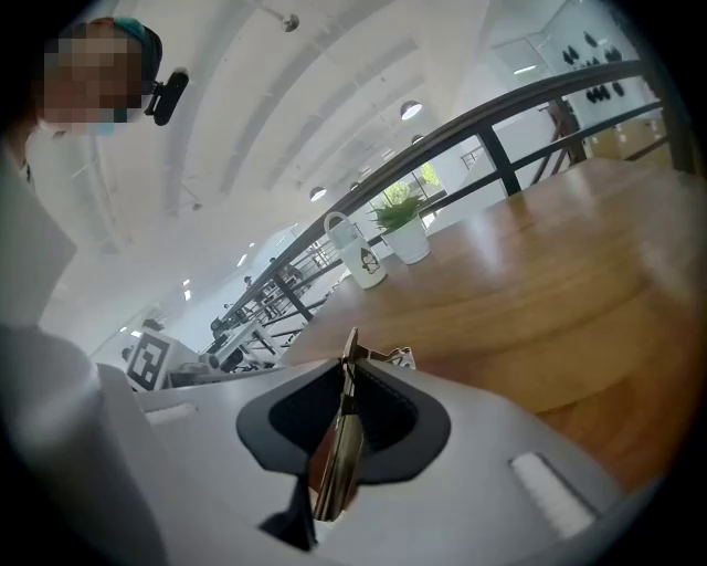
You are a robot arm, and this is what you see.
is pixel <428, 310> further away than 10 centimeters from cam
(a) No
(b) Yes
b
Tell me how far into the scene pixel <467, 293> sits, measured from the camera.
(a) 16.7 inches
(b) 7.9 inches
b
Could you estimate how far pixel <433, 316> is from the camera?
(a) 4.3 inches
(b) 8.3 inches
b
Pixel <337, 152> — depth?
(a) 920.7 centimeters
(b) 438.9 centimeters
b
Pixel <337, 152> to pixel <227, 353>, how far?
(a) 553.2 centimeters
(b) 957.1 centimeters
a
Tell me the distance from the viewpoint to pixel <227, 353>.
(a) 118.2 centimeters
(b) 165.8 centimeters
a
